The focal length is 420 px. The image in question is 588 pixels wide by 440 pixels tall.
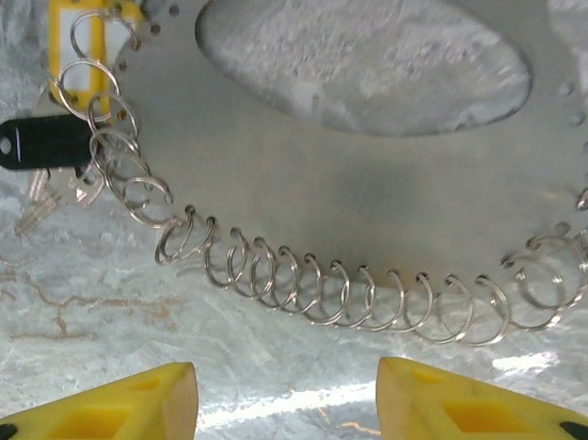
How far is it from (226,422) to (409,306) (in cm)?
8.8

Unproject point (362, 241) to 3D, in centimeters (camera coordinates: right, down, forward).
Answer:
(2.4, 0.8, 14.8)

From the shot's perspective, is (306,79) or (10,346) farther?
(10,346)

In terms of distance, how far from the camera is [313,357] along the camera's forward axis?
157mm

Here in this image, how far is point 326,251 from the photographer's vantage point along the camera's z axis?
15.2cm

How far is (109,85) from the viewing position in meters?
0.162

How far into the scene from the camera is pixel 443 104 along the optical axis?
138 mm

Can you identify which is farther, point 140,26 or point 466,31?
point 140,26

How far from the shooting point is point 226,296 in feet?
0.531

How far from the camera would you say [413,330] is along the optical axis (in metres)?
0.148

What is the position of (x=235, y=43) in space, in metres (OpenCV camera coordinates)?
(-0.021, -0.065, 0.151)

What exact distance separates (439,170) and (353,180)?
0.028 m

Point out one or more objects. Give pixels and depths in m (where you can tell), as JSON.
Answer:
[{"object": "keyring", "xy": [367, 191]}, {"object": "dark key", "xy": [42, 145], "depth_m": 0.166}]

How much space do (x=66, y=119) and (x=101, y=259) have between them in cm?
5.9

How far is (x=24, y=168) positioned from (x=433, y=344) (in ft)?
0.572

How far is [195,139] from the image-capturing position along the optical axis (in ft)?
0.518

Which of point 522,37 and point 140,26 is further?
point 140,26

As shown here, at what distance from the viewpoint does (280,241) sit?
155 mm
